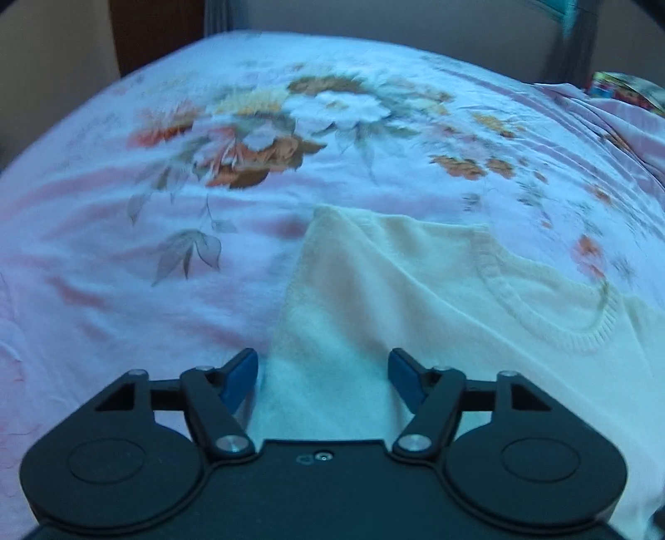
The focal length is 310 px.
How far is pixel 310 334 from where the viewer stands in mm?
155

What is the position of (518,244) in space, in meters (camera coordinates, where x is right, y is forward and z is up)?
(0.162, 0.220, 0.031)

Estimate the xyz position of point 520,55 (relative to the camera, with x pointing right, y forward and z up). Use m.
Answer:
(1.046, 1.052, 1.201)

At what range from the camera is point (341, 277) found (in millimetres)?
174

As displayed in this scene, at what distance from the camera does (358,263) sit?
17.7 centimetres

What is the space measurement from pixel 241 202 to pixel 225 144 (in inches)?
3.99

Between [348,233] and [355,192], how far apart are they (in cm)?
7.2

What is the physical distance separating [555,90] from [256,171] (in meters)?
1.027

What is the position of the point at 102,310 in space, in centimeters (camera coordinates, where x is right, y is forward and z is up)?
(-15.4, 17.3, -2.0)

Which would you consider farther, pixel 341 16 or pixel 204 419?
pixel 341 16

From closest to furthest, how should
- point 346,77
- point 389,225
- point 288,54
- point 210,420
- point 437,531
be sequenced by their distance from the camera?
point 437,531
point 210,420
point 389,225
point 346,77
point 288,54

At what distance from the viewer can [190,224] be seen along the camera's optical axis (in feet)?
0.724

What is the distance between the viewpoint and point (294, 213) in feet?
0.744

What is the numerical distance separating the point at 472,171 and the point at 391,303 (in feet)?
0.660

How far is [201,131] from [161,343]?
0.262 meters

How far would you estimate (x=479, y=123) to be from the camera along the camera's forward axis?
1.223 feet

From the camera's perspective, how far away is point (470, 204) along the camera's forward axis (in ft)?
0.799

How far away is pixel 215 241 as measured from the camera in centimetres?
21.0

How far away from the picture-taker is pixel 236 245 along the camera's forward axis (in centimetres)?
20.8

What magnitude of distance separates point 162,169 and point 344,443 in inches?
11.85

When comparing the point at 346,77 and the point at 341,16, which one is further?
the point at 341,16

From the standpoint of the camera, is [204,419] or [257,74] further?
[257,74]

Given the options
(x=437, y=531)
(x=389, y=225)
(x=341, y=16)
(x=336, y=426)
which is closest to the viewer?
(x=437, y=531)
